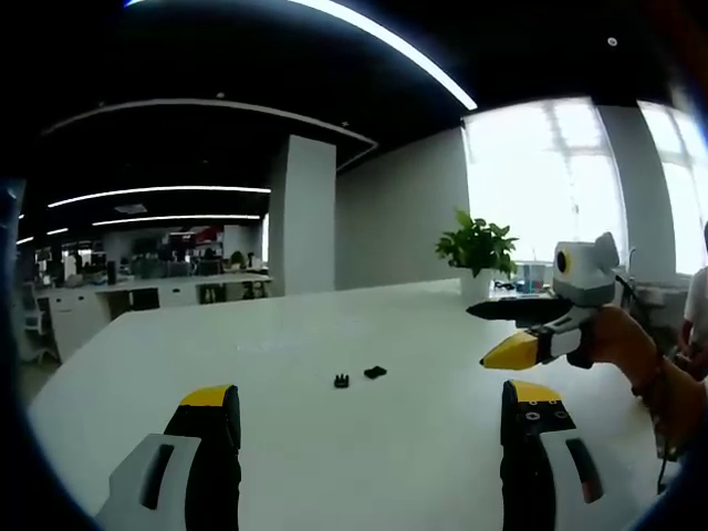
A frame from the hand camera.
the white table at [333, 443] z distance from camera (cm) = 17.0
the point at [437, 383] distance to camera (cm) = 28.0
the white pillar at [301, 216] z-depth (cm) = 266.8
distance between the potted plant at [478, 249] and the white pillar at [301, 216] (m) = 2.269
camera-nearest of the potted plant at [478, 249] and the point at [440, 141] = potted plant at [478, 249]
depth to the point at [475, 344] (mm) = 412
